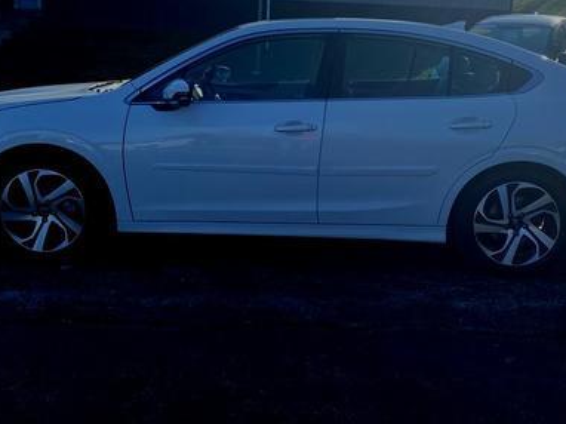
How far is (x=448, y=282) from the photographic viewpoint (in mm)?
5235

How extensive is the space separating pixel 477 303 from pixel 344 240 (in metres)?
1.55

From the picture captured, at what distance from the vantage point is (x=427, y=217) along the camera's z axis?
5.23 metres

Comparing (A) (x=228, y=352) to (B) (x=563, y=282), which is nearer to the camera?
(A) (x=228, y=352)

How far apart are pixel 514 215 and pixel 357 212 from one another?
3.23ft

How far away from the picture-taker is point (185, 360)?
396 centimetres

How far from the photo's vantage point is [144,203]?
5.25m

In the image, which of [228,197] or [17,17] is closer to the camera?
[228,197]

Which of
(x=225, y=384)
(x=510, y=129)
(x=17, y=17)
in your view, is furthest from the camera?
(x=17, y=17)

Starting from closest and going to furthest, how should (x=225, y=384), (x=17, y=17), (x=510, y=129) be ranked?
(x=225, y=384)
(x=510, y=129)
(x=17, y=17)

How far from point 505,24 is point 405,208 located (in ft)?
31.4

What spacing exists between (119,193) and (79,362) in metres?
1.54

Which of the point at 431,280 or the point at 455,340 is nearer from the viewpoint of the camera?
the point at 455,340

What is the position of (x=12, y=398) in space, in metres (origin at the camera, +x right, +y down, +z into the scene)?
(-1.12, 0.77, 3.56)

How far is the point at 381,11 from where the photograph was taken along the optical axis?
24405 millimetres

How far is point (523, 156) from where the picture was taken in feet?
16.8

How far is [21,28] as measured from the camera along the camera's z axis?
21.6 metres

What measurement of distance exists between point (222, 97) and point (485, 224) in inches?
72.3

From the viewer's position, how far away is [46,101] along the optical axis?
17.4ft

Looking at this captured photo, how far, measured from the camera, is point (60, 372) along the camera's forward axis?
3.80 meters

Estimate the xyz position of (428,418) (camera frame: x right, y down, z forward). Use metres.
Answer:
(0.60, 0.84, 3.46)

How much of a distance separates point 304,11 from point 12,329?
2114 cm

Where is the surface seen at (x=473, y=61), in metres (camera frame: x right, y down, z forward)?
(1.21, -0.95, 5.24)
